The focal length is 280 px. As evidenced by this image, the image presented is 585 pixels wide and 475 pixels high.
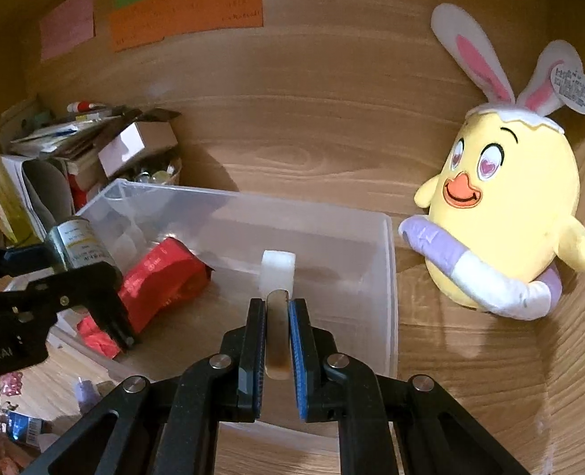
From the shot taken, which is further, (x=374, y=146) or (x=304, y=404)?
(x=374, y=146)

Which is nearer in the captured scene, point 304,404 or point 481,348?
point 304,404

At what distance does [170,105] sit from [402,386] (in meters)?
0.353

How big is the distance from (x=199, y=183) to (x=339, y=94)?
0.213m

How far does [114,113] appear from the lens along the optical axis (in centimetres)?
28.1

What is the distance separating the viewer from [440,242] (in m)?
0.176

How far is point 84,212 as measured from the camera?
19.6 centimetres

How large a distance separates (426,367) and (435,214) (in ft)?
0.412

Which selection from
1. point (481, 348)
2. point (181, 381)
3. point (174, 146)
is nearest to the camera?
point (181, 381)

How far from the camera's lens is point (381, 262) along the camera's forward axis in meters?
0.188

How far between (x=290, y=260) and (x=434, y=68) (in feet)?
0.780

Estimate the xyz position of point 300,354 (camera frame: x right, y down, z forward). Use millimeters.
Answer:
(3, 38, 83)

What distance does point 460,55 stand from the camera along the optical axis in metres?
0.182

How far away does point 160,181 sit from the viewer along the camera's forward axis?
277 millimetres

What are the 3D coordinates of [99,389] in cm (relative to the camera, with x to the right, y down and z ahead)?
(-14.6, 11.8, 15.0)

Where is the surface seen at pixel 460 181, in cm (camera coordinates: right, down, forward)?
(13.3, -4.4, 18.6)

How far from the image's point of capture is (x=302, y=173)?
321 mm

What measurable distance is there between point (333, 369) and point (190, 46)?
0.328 m

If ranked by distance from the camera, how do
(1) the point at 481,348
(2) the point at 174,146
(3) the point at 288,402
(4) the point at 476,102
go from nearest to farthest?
(3) the point at 288,402, (1) the point at 481,348, (4) the point at 476,102, (2) the point at 174,146

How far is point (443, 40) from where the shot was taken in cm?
18.5

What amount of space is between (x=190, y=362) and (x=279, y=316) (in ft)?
0.361

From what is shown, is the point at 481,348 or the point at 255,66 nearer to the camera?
the point at 481,348

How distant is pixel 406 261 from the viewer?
26.9 cm
